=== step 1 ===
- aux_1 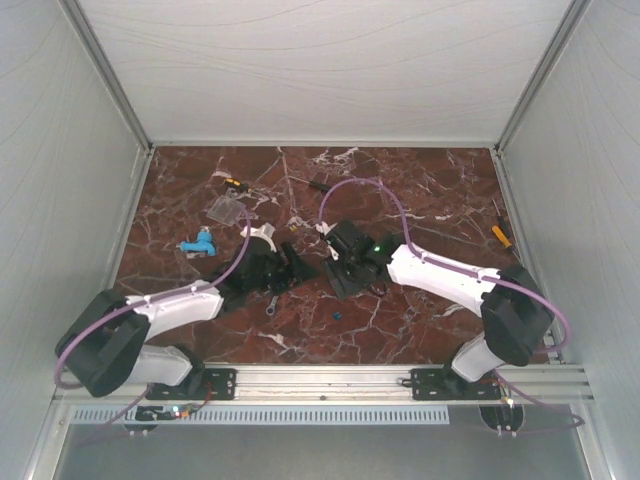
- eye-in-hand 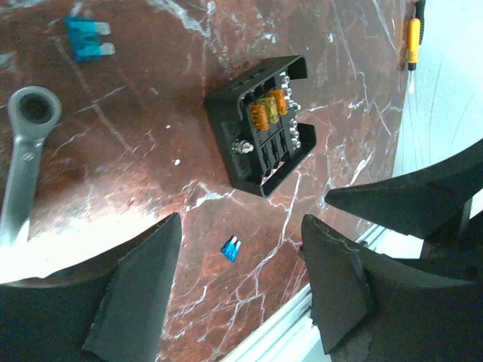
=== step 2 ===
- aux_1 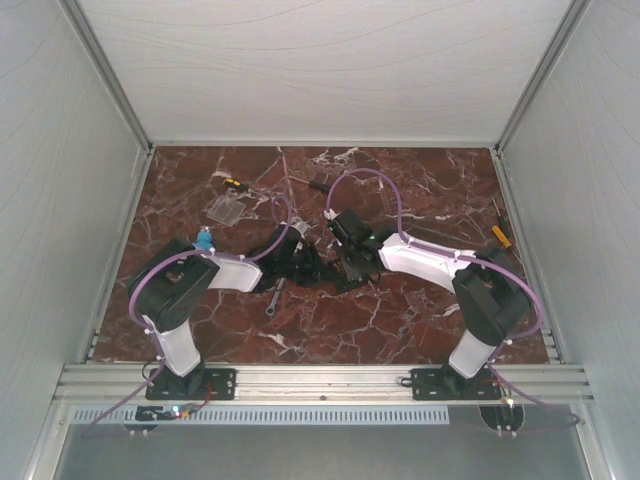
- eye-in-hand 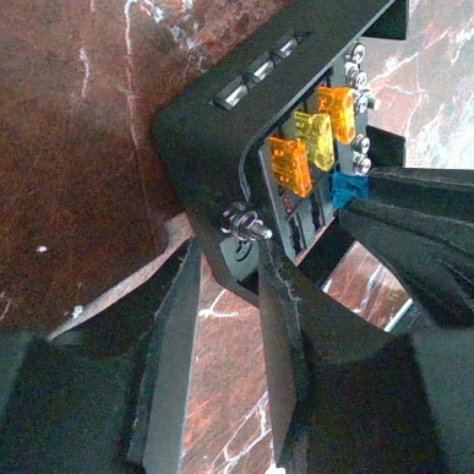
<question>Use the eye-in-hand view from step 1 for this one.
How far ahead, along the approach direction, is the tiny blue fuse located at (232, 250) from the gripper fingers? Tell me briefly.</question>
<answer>About 1.5in along the axis.</answer>
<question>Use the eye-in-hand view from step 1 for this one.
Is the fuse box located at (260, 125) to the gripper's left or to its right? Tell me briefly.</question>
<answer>I'd say right.</answer>
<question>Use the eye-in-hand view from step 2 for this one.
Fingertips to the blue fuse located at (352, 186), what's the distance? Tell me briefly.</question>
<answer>approx 2.2in</answer>
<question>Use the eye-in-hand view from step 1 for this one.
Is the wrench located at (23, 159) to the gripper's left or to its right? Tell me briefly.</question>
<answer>left</answer>
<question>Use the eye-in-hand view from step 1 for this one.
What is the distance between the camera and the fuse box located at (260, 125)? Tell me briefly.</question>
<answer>8.3in, roughly.</answer>
